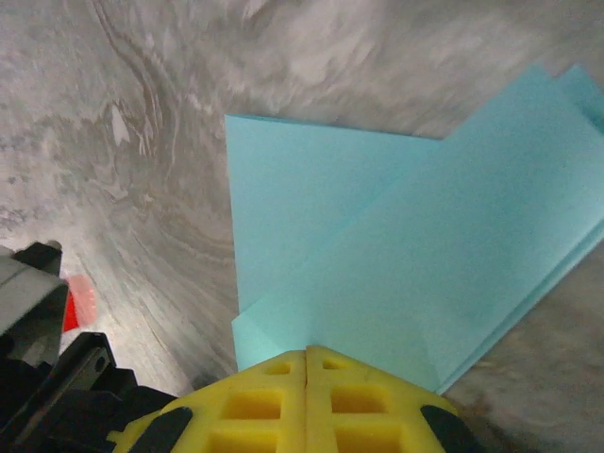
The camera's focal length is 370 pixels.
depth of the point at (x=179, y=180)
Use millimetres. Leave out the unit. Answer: 132
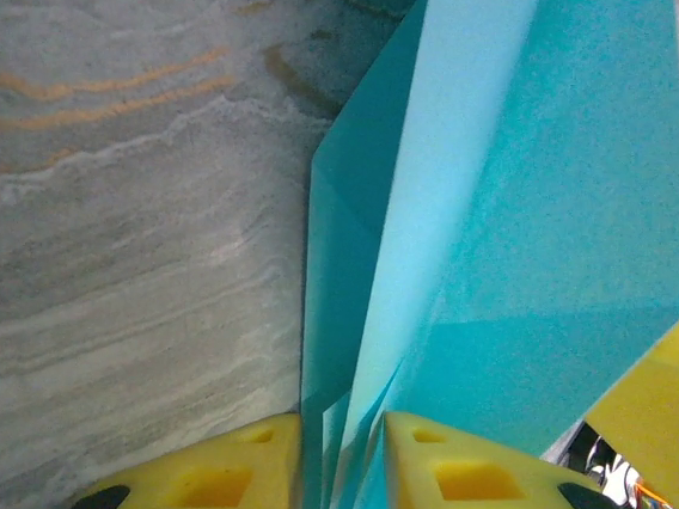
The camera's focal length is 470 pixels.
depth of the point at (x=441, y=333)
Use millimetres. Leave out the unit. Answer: 100
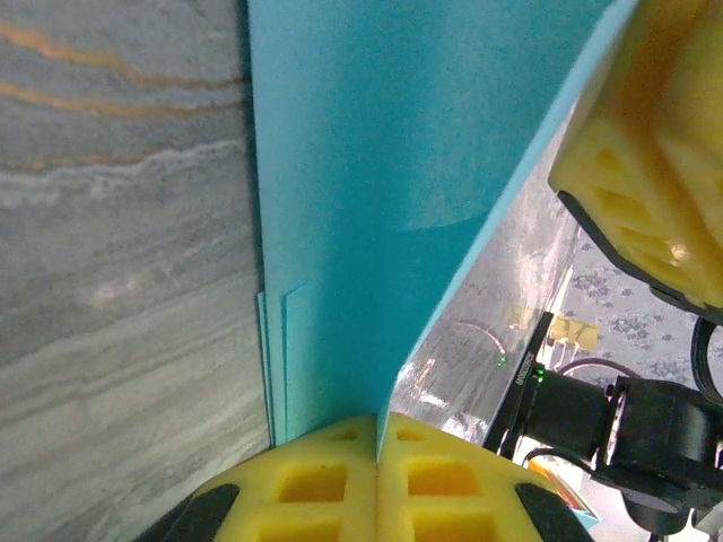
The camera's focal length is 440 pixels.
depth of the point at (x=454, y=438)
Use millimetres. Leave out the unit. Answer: 77
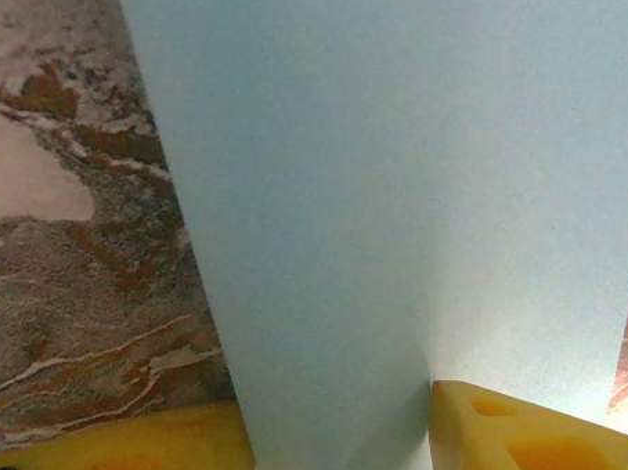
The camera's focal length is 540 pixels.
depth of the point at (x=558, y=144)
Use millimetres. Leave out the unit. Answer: 85
